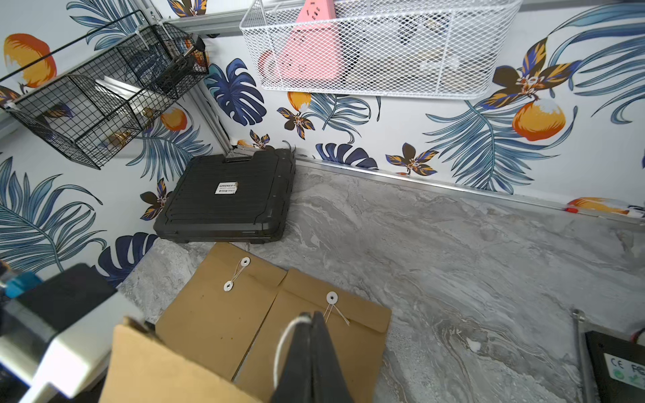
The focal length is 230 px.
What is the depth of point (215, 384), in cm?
10.2
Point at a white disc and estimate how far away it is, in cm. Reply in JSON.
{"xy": [332, 297], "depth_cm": 48.9}
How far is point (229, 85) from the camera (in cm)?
70.4
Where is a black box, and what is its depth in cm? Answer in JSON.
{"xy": [245, 216], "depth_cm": 57.5}
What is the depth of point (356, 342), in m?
0.43
